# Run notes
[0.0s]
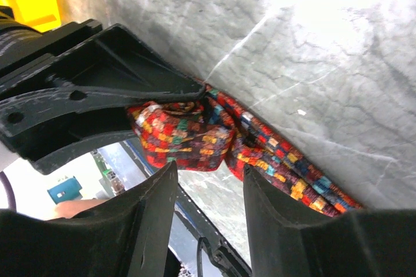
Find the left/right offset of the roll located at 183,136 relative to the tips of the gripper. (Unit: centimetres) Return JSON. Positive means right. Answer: {"right_cm": -1.6}
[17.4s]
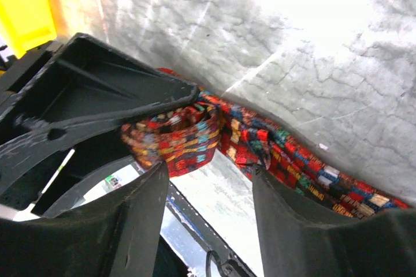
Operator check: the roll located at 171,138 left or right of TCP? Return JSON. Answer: {"value": "left"}
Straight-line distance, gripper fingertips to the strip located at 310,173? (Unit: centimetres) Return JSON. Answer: {"value_cm": 5.7}
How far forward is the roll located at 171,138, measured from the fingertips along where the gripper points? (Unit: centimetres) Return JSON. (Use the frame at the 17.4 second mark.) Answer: {"value_cm": 0.7}
